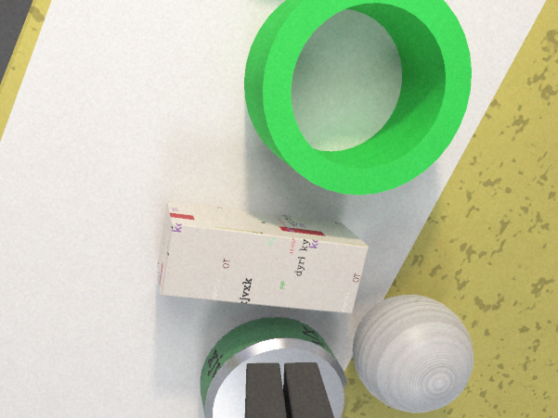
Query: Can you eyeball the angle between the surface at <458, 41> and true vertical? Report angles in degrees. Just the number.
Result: 90
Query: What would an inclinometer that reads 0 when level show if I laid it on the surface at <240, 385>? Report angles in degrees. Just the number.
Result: 0
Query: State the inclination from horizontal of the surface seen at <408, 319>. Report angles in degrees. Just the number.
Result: 66
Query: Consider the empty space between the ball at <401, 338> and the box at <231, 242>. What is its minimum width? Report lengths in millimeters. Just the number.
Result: 20
